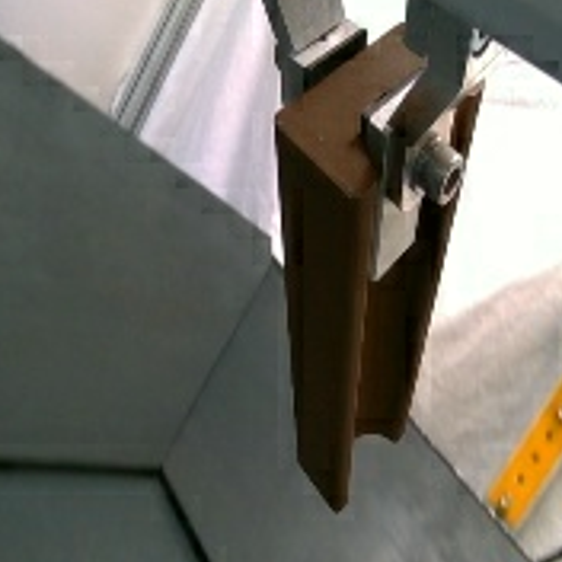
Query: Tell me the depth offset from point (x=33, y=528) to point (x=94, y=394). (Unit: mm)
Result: 70
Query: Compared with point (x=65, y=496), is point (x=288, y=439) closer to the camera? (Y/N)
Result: N
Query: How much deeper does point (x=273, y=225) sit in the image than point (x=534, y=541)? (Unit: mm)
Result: 248
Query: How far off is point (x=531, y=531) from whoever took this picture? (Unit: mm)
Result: 463
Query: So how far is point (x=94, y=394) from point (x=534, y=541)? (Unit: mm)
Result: 415
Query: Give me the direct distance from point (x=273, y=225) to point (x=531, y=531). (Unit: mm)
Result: 430
